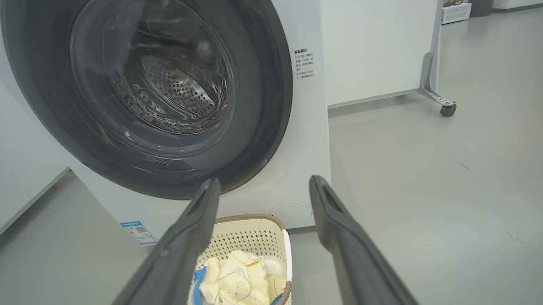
Estimate depth: the spot at (194, 176).
1. 31.7 inches
2. 18.5 inches
3. 6.3 inches
4. 10.8 inches

2

For the spot at (97, 220) and the door located at (38, 87), which is farther from the camera?
1. the door located at (38, 87)
2. the spot at (97, 220)

2

Tell me how far into the scene the spot at (364, 124) sits, measured from the camera.
1. 170.3 inches
2. 346.0 inches
3. 41.3 inches
4. 83.8 inches

3

How far does the spot at (166, 165) lie from the point of view of this shot?
1. 31.5 inches
2. 11.1 inches
3. 18.7 inches
4. 6.6 inches

3

Looking at this photo, would you say the spot at (187, 112) is nearer to the camera than the spot at (462, 192)?
1. No
2. Yes

2

I need the actual distance from the door located at (38, 87) to the spot at (364, 124), not the on-screen one.
1. 9.4 inches
2. 42.0 inches
3. 15.5 inches
4. 25.5 inches

2

please estimate depth for the spot at (474, 266)
1. 18.9 inches
2. 10.9 inches

1

